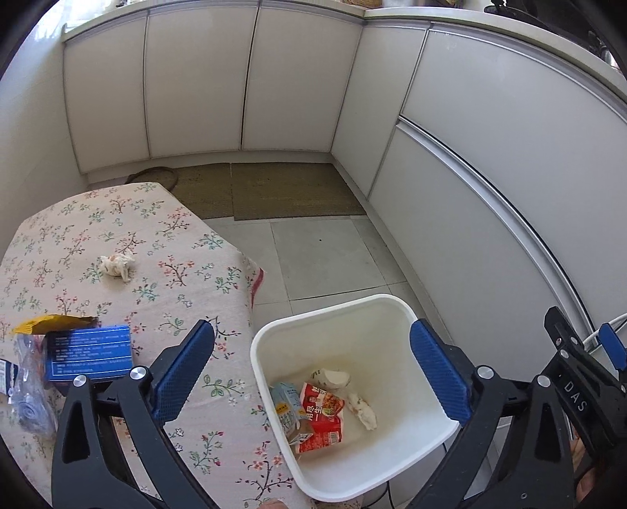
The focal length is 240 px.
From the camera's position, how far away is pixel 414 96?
0.501 meters

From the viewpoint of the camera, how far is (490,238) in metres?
0.381

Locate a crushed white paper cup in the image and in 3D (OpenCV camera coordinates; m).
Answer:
(331,378), at (0.034, 0.226, 0.406)

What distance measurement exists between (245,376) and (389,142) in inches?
27.49

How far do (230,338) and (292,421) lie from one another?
219mm

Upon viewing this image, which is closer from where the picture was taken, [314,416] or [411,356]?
[411,356]

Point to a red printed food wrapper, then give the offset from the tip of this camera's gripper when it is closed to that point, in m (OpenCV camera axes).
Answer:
(323,417), offset (0.020, 0.273, 0.255)

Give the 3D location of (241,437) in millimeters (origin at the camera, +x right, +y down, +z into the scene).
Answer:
(-69, 176, 177)

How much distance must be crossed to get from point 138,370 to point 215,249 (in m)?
0.289

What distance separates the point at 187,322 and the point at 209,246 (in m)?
0.127

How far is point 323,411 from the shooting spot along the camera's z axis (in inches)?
15.34

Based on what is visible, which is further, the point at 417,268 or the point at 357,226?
the point at 357,226

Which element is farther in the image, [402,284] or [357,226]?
[357,226]

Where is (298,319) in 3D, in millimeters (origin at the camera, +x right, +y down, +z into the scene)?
(-18, 74, 278)

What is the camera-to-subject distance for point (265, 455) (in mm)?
168

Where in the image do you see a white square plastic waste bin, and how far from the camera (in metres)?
[314,313], 0.286 metres

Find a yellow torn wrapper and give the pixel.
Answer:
(51, 323)

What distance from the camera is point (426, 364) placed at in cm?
8.8

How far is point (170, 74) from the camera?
1.837 ft

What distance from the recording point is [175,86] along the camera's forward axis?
0.607 m

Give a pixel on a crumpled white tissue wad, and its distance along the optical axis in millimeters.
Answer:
(116, 265), 245 millimeters

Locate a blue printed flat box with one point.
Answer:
(88,351)

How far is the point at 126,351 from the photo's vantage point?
0.171m
